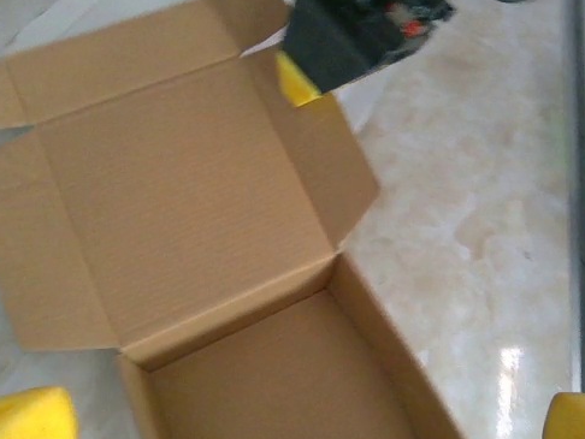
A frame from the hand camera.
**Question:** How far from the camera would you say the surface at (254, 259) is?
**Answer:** 0.293 metres

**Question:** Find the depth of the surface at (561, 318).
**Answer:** 0.328 metres

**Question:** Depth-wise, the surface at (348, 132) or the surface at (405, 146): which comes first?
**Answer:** The surface at (348, 132)

